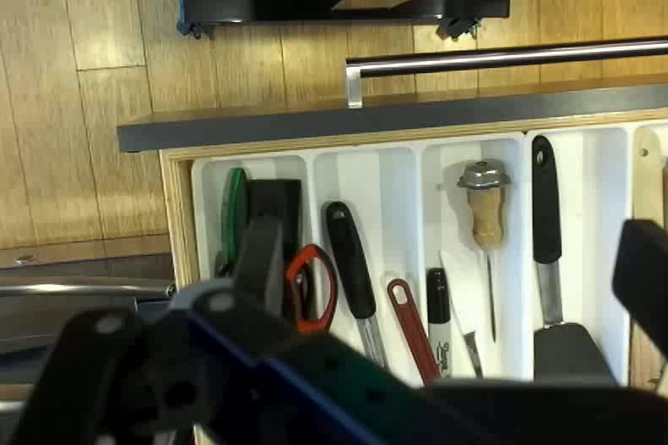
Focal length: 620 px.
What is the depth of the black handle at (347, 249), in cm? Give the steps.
Real size ≈ 11.2 cm
Endpoints: (335, 201), (364, 318)
Apparent size = √((364 - 335)² + (318 - 201)²) = 121 px
Distance from the camera = focal length × real size / apparent size = 620 × 11.2 / 121 = 57.4 cm
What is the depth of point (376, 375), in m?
0.09
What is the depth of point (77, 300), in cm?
101.3
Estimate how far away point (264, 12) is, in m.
1.14
